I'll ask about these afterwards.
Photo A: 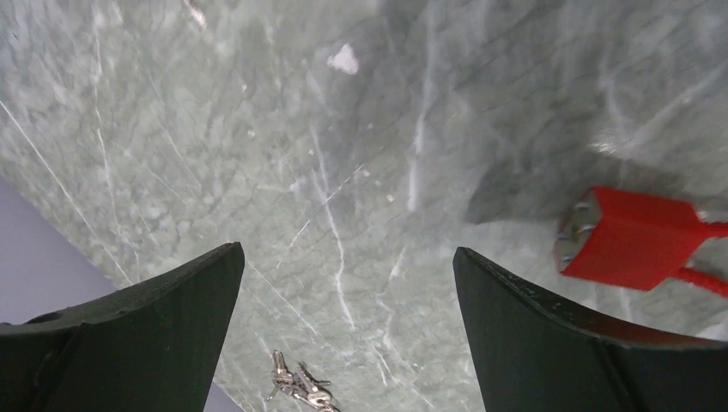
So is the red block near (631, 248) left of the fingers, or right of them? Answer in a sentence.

Relative to the gripper, the red block near (631, 248) is on the right.

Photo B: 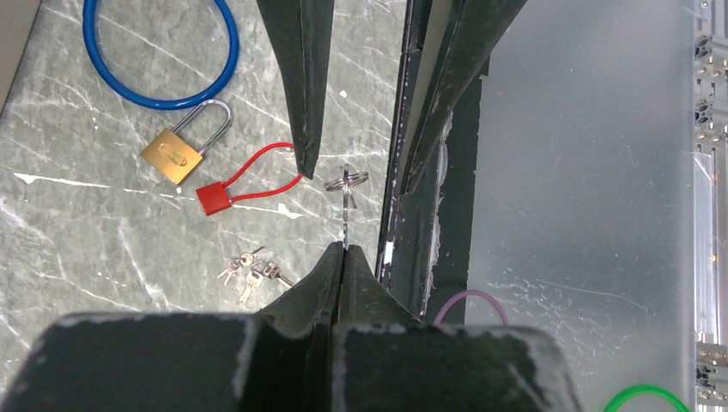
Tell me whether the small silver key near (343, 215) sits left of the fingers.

yes

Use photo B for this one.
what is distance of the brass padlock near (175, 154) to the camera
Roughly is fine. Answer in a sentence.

Relative to the camera, the brass padlock near (175, 154) sits at a depth of 44 centimeters.

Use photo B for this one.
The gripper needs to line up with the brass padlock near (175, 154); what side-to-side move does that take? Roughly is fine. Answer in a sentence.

Centering the tool tip on the brass padlock near (175, 154) calls for a sideways translation of 22 centimeters to the left.

